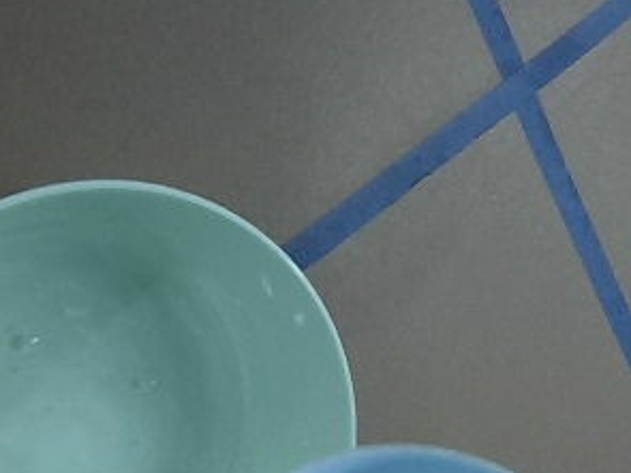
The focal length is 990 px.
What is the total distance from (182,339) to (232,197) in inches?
1.59

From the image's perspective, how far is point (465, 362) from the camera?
0.998ft

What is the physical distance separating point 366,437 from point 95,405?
85 millimetres

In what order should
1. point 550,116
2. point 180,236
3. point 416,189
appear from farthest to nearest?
point 550,116 → point 416,189 → point 180,236

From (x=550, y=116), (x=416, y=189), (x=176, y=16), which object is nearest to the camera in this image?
(x=176, y=16)

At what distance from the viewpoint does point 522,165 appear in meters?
0.311

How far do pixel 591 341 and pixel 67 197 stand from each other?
19.9 centimetres

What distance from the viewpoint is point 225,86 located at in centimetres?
26.2

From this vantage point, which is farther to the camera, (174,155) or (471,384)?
(471,384)

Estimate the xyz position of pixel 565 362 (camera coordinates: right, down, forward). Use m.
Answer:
(0.083, 0.042, 0.324)

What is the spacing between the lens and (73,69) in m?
0.242

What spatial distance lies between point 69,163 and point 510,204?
13.9cm

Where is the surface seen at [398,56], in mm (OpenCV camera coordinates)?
(24, -52, 287)

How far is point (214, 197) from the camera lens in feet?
0.859

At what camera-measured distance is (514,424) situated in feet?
1.033

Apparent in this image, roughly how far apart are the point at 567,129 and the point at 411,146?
0.199 feet

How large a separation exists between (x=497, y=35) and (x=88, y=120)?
0.428 ft

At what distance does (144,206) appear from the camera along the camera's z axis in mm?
210

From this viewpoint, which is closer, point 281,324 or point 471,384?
point 281,324

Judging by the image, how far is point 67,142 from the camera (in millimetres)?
242

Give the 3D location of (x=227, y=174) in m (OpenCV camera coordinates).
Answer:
(-0.023, -0.016, 0.263)

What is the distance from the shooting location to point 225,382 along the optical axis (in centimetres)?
25.4
